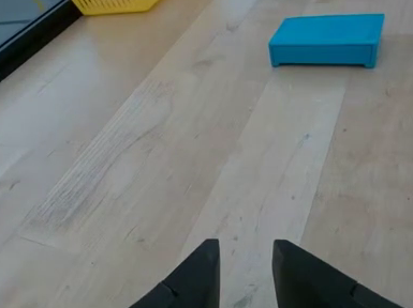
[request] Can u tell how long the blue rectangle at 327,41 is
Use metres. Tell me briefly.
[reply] Physically, the blue rectangle at 327,41 is about 0.063 metres in length.
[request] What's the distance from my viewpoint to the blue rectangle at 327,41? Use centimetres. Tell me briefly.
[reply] The estimated depth of the blue rectangle at 327,41 from the camera is 19.8 centimetres.
